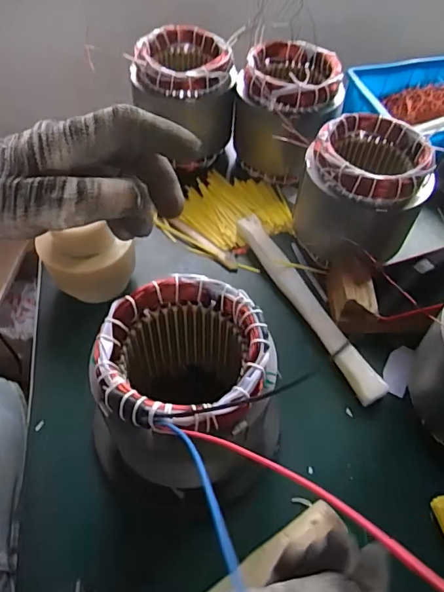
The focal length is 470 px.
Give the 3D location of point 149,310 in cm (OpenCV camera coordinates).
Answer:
(-6.6, 1.3, 42.9)

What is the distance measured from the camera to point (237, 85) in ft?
2.25

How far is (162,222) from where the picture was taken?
0.68 m

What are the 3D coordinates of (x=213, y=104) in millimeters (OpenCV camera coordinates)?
(-13, -290, 713)

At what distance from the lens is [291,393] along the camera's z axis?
554 millimetres

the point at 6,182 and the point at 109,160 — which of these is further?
the point at 109,160

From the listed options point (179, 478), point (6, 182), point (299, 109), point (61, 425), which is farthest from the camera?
point (299, 109)

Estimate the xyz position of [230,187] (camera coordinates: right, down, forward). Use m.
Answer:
(0.013, -0.168, 0.730)

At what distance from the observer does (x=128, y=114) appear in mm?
251

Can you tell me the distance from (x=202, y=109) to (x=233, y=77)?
0.06 m

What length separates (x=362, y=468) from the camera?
0.49 m

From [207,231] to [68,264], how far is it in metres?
0.22

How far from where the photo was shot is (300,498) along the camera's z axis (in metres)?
0.47

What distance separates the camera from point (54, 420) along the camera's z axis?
20.17 inches

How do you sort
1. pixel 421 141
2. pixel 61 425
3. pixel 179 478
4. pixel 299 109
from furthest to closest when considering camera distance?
pixel 299 109, pixel 421 141, pixel 61 425, pixel 179 478

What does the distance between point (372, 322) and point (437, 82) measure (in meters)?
0.55

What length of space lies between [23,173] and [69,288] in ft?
1.16

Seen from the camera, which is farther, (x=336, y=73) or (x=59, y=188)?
(x=336, y=73)

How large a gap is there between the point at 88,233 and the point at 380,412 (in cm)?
38.7

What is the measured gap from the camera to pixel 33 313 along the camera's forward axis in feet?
4.05

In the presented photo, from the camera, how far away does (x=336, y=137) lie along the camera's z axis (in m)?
0.60

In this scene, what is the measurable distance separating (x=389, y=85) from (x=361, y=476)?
2.224ft

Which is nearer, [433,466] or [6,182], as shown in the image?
[6,182]
